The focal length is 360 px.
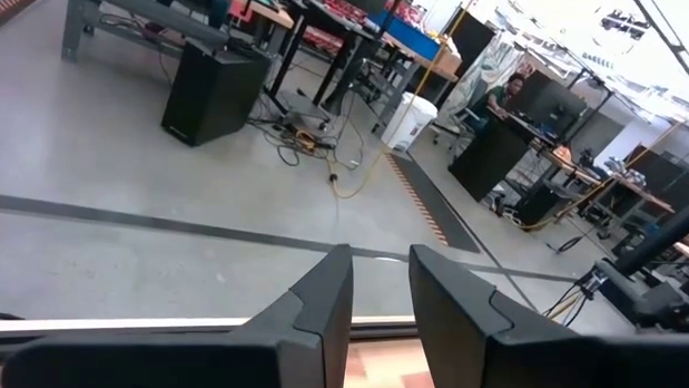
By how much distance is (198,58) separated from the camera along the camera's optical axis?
6.433 ft

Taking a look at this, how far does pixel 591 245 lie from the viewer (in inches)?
198.32

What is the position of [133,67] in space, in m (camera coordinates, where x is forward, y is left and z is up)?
(2.642, 1.548, 0.924)

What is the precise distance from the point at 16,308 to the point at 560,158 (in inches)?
195.31

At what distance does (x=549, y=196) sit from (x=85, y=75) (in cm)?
449.1

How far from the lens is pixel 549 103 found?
4.059m

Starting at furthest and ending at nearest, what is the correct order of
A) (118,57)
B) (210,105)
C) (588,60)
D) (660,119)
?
(588,60) → (660,119) → (118,57) → (210,105)

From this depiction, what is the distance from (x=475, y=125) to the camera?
492.0 centimetres

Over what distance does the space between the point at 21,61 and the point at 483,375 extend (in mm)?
2825

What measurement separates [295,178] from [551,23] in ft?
15.088

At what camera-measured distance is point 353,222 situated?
248.9 cm

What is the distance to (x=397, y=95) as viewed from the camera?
4.198 metres

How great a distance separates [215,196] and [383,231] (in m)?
1.190

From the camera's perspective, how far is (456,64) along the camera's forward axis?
415.7 cm

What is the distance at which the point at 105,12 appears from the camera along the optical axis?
2.584 metres

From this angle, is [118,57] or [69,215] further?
[118,57]

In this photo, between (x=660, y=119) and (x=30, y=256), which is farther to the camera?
(x=660, y=119)

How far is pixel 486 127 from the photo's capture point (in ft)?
14.111

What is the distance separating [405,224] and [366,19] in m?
1.796

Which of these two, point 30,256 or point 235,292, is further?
point 235,292

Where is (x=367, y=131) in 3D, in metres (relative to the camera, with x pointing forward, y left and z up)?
(4.264, -0.275, 0.741)

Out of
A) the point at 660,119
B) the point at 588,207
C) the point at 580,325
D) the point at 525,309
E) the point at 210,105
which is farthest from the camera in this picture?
the point at 588,207

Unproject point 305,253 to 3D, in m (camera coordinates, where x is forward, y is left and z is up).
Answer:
(1.972, 0.213, -0.325)
